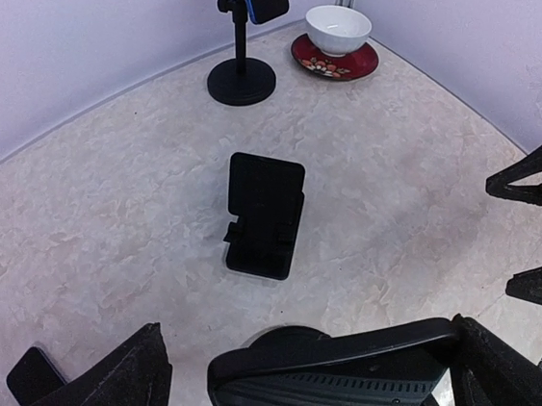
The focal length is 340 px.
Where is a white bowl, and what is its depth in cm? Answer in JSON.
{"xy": [347, 28], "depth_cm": 59.4}
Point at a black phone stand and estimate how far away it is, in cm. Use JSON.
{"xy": [242, 81], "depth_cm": 52.0}
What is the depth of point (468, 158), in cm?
48.8
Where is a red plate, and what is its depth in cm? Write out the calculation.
Location: (359, 63)
Edges: (292, 52), (378, 65)
Apparent size = sqrt((378 - 292)^2 + (65 - 52)^2) = 87 px
Physical size: about 15.4 cm
Distance from the camera = focal length * physical size / apparent size = 340 * 15.4 / 87 = 60.2 cm
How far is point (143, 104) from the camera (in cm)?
49.7
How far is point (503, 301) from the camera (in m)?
0.35
